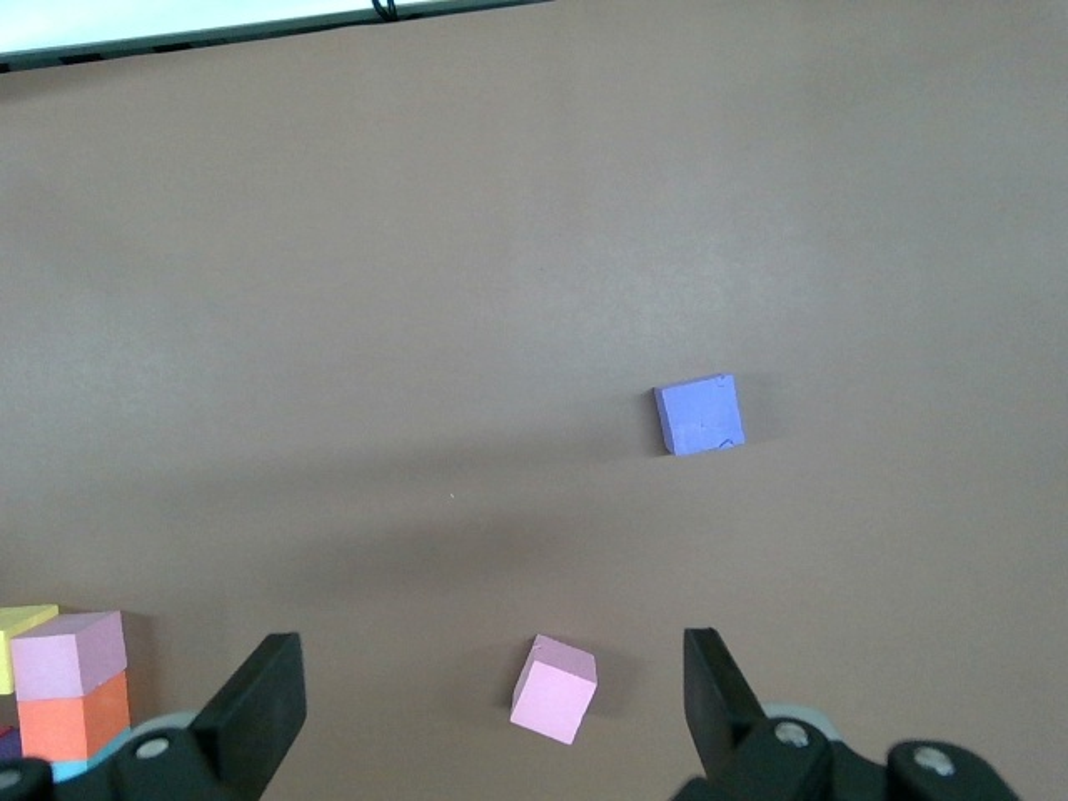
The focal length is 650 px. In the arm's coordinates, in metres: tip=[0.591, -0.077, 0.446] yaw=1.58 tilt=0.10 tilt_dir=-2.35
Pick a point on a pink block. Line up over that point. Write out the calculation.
Pink block: pixel (558, 680)
Spot straight below the gripper: (554, 443)
Error right in the image ≈ 0.004 m
Error up in the image ≈ -0.202 m
Image right, in the arm's axes = (cos(yaw), sin(yaw)) = (cos(1.58), sin(1.58)) = (-0.009, 1.000)
Image up, in the arm's axes = (-sin(yaw), cos(yaw)) = (-1.000, -0.009)
Move = error right × image right + error up × image up = 0.004 × (-0.009, 1.000) + (-0.202) × (-1.000, -0.009) = (0.202, 0.006) m
New position = tip + move = (0.591, -0.077) + (0.202, 0.006) = (0.793, -0.071) m
Distance to move = √(0.202² + 0.006²) = 0.202 m
Already lined up (within 0.02 m)? 0.202 ≥ 0.02, so no
